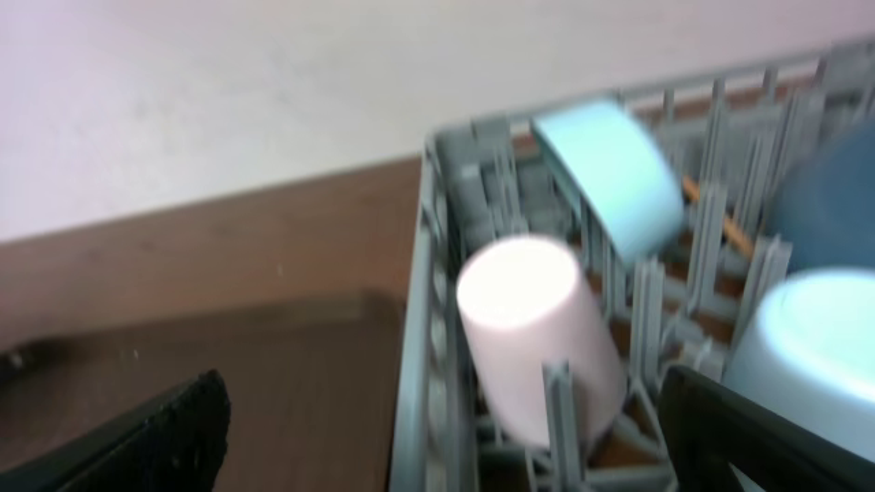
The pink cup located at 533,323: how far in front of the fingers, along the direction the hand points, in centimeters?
Roughly 7.9 centimeters ahead of the tips.
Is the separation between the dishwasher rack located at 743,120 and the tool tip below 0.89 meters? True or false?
true
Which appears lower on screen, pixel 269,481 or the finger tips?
In the 2D image, pixel 269,481 appears lower than the finger tips.
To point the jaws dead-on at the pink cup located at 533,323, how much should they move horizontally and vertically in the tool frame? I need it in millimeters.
Move the gripper 40 millimeters to the right and 33 millimeters down.
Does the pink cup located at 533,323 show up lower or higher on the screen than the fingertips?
The pink cup located at 533,323 is higher in the picture.
